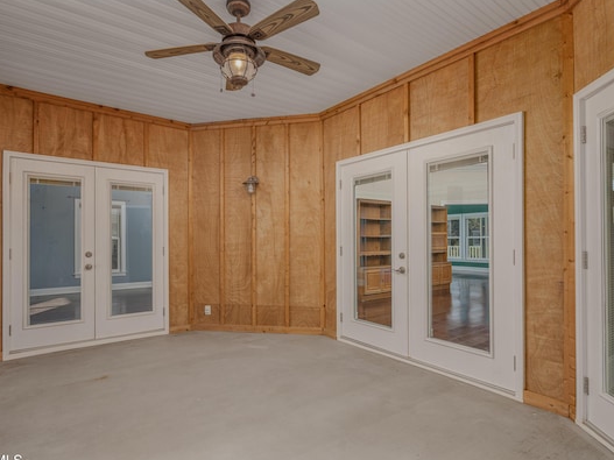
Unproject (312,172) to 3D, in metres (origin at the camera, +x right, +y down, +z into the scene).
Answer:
(0.07, -0.79, 4.93)

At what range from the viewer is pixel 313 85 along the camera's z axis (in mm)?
4028

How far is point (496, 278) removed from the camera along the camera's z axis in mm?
3095

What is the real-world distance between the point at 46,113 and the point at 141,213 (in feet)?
5.15

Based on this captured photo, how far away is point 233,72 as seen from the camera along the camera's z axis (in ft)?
7.85

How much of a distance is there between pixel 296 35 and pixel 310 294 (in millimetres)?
3157

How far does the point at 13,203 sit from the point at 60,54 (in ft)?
5.85

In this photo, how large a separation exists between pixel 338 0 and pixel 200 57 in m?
1.42

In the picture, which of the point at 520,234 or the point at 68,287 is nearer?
the point at 520,234

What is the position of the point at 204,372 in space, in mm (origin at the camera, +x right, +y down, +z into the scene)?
(-1014, 1399, 3429)

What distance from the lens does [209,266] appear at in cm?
511

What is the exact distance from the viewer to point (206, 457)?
2063 mm

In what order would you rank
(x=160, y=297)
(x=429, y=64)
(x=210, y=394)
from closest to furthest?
(x=210, y=394), (x=429, y=64), (x=160, y=297)

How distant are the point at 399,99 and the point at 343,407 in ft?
10.1

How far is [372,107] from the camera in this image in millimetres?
4222

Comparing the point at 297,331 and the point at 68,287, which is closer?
the point at 68,287

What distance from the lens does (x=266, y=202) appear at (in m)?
5.05

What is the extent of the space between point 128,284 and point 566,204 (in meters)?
4.75

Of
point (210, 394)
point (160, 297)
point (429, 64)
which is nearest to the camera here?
point (210, 394)

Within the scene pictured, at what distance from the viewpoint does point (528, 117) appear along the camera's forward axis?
290 centimetres

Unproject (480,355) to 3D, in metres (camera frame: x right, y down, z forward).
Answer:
(1.51, 1.10, 3.17)

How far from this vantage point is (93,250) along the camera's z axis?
431 cm

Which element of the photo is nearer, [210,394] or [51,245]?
[210,394]
